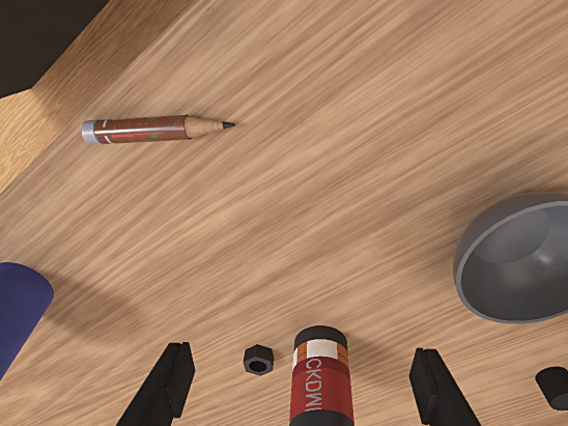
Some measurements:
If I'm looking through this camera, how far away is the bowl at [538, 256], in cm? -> 24.1 centimeters from the camera.
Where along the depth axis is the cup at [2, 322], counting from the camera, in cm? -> Looks like 25.4 centimeters.
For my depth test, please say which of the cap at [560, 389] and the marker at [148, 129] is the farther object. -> Looks like the cap.
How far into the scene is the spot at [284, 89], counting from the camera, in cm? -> Around 20.4 centimeters.
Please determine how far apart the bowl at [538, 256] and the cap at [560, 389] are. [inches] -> That's roughly 6.0 inches.
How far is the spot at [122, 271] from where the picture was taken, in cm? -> About 28.9 centimeters from the camera.
